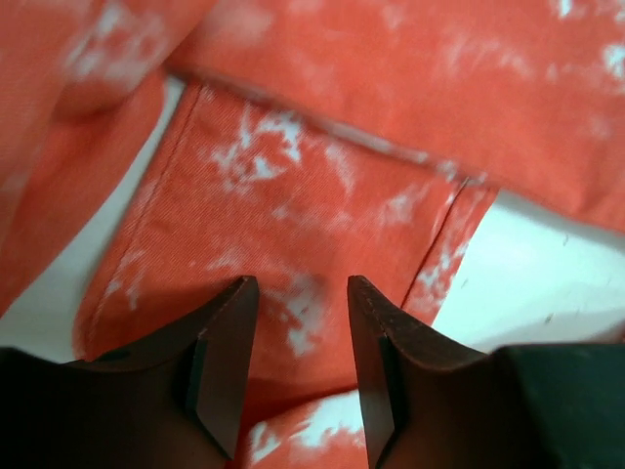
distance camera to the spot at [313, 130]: 13.9 centimetres
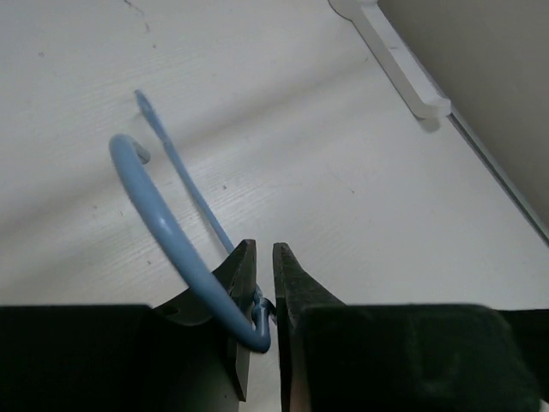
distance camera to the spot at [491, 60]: 38.5 centimetres
